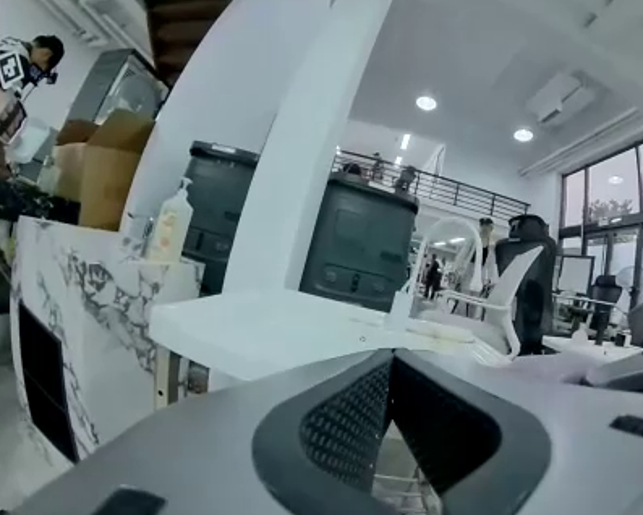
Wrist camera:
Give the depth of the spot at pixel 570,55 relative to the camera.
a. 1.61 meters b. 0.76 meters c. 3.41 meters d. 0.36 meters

b.

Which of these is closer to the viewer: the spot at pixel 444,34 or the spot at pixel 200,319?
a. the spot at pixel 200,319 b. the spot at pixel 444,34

a.

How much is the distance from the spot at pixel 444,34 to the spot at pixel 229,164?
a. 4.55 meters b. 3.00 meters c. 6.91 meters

a.

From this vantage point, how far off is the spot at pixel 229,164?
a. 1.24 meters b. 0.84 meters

a.

